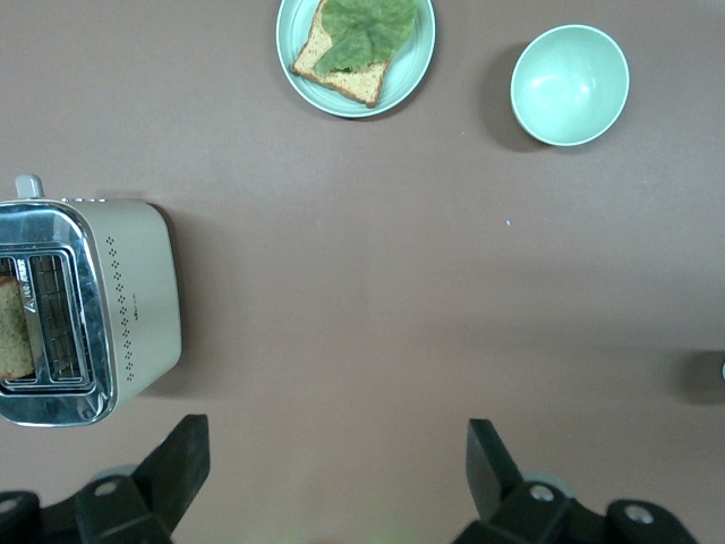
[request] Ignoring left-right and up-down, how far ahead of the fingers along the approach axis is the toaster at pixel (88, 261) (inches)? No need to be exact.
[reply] 12 inches
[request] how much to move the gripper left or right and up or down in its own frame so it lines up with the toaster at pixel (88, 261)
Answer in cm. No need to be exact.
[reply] 28 centimeters to the left and 5 centimeters up
